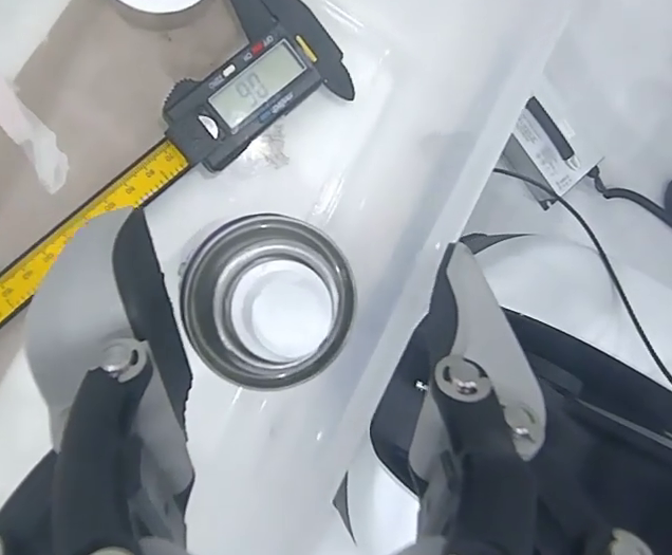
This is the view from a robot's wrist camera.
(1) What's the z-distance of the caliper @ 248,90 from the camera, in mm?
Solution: 193 millimetres
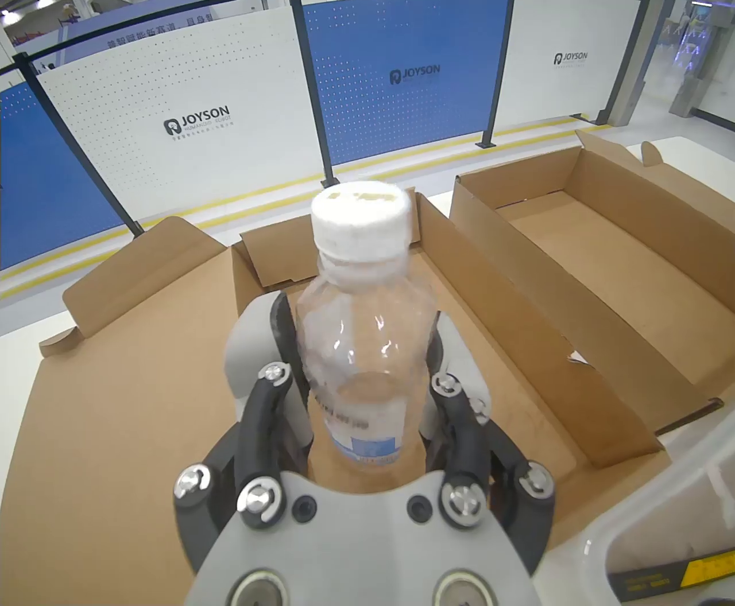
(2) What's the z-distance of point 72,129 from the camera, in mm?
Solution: 1423 millimetres
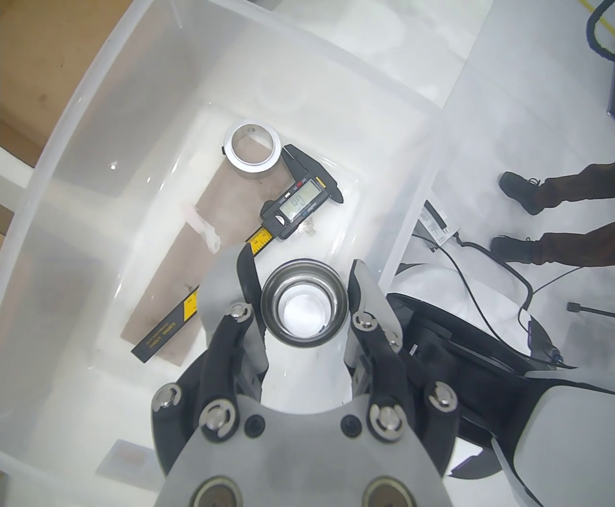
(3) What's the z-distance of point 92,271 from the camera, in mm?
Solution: 176 millimetres
